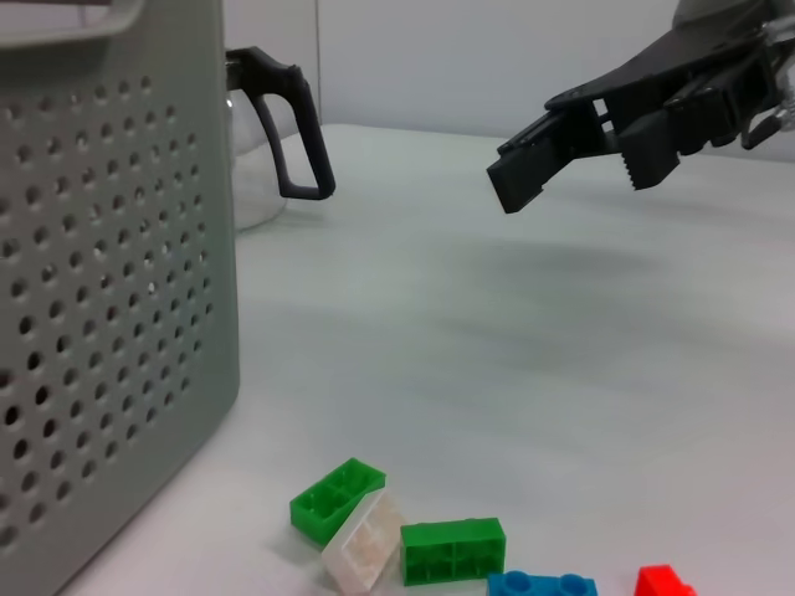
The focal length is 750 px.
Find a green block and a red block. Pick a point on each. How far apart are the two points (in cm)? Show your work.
Green block: pixel (324, 505), depth: about 25.3 cm
Red block: pixel (661, 577), depth: about 21.8 cm
Gap in the image plane: about 10.0 cm
Depth gap = 25.3 - 21.8 = 3.5 cm
Straight-line distance = sqrt(gap in the image plane^2 + depth gap^2) = sqrt(10.0^2 + 3.5^2) = 10.6 cm
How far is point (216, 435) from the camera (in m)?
0.305
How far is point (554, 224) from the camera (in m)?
0.558
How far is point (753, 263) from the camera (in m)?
0.488
